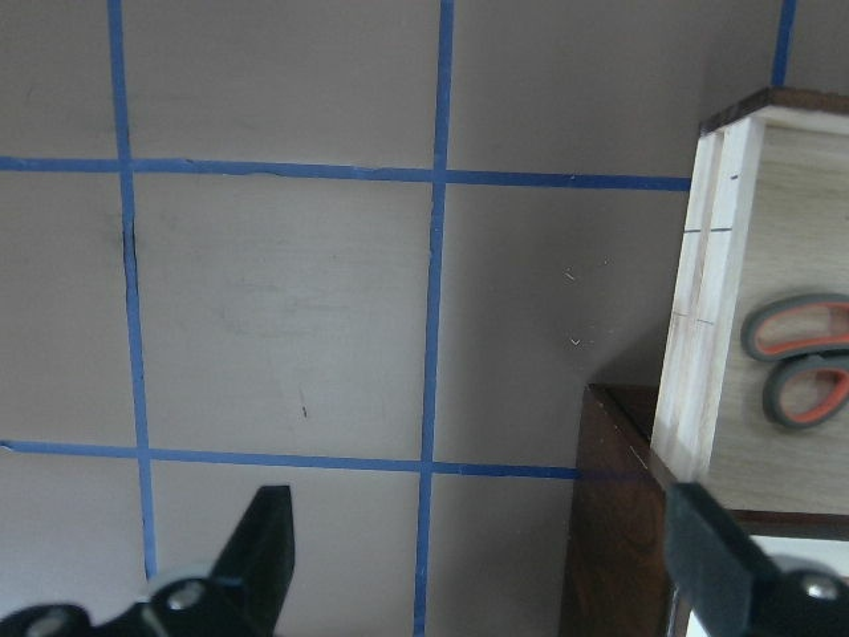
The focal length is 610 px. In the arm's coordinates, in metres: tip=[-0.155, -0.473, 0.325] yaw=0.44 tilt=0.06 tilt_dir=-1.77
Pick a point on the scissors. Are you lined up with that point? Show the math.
Scissors: at (800, 332)
Going straight down, the gripper lands at: (457, 330)
Gap right in the image ~ 0.195 m
Gap up in the image ~ 0.019 m
Image right, in the arm's axes = (cos(yaw), sin(yaw)) = (cos(0.44), sin(0.44)) = (0.905, 0.426)
Image up, in the arm's axes = (-sin(yaw), cos(yaw)) = (-0.426, 0.905)
Move = gap right * image right + gap up * image up = 0.195 * (0.905, 0.426) + 0.019 * (-0.426, 0.905) = (0.168, 0.100) m
New position = tip + move = (-0.155, -0.473) + (0.168, 0.100) = (0.013, -0.373) m
Distance to move = sqrt(0.168**2 + 0.100**2) = 0.196 m
Lined up (within 0.02 m)? 0.196 >= 0.02, so no
